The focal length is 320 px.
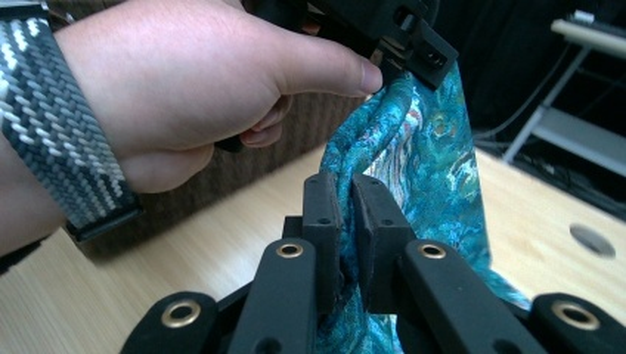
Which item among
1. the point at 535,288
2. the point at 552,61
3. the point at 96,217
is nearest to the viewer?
the point at 96,217

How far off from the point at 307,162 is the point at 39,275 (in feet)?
0.880

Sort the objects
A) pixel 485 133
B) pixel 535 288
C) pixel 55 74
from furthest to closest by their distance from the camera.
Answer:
pixel 485 133, pixel 535 288, pixel 55 74

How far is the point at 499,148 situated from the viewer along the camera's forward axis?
5.997 ft

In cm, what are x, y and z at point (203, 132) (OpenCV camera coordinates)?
(-4.0, -1.6, 11.7)

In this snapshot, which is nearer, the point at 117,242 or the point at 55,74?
the point at 55,74

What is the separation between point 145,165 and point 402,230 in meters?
0.096

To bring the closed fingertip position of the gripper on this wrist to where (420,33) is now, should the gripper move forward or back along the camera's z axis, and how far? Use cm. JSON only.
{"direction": "forward", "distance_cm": 2.7}

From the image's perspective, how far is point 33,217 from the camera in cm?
10.9

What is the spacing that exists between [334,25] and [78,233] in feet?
0.462

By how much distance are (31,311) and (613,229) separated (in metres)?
0.608

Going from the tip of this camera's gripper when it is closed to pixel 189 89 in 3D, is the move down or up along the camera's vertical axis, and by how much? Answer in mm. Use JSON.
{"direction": "up", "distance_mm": 36}

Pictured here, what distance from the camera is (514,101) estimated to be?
1756mm

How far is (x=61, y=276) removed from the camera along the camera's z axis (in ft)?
0.763

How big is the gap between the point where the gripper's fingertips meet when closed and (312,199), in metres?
0.025

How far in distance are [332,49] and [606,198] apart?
219.9 cm

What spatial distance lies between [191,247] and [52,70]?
0.203m

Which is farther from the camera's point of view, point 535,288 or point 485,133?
point 485,133

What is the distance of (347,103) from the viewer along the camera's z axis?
0.422 meters

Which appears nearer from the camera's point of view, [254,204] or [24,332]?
[24,332]

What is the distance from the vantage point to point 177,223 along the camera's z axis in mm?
289

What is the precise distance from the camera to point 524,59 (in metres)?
1.659

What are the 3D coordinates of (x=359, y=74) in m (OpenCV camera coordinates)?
(0.021, -0.047, 0.146)

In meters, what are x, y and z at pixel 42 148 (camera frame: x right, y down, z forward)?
(-0.079, -0.008, 0.094)

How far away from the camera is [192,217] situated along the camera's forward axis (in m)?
0.297

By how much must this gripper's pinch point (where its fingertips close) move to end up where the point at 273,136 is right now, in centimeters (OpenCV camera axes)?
(-2.9, -2.8, 5.9)

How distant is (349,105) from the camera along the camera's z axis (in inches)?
16.76
